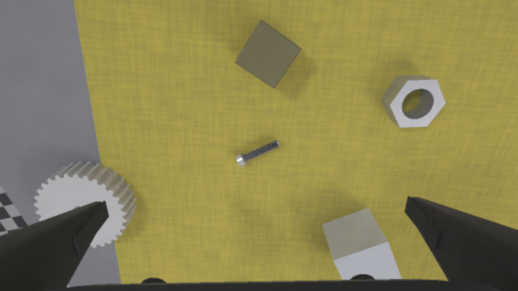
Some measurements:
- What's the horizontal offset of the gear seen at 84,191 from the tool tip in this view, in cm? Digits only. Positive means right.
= -10.1
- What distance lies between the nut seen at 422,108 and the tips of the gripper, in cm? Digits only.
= 11.7
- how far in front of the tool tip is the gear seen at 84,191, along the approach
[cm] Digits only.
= 6.2
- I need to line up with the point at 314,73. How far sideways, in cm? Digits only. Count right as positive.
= 3.2
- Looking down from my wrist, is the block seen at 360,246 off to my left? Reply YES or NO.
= NO
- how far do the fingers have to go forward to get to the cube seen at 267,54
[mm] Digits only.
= 53
